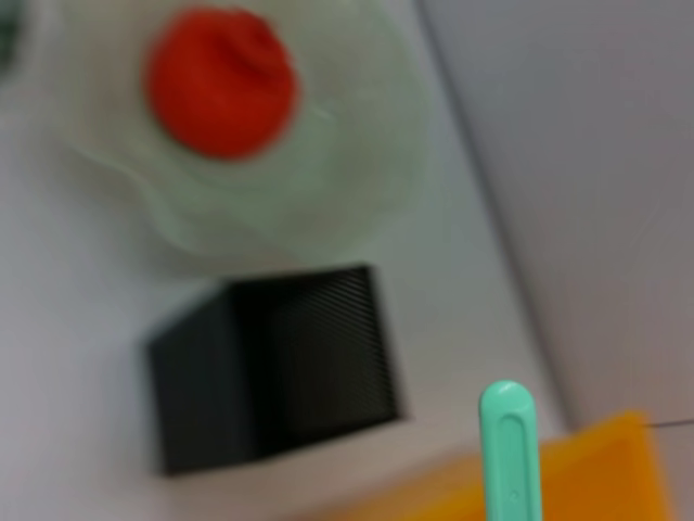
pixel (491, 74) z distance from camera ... 46.1 centimeters
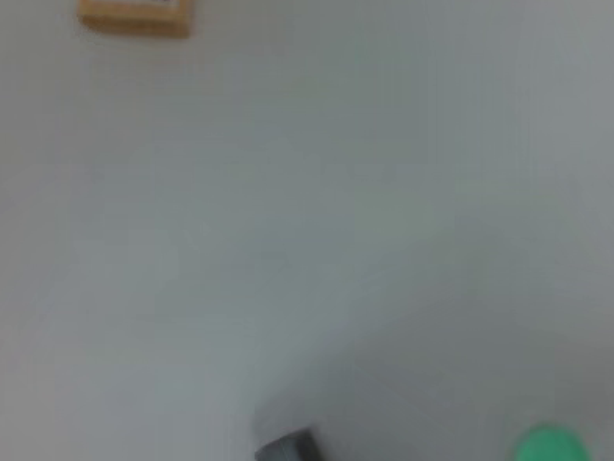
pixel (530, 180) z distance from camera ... 20.1 centimeters
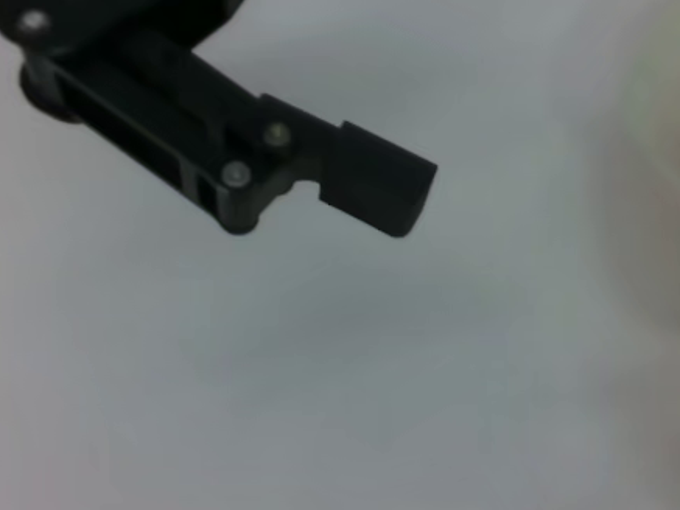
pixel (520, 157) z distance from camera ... 28.5 centimeters
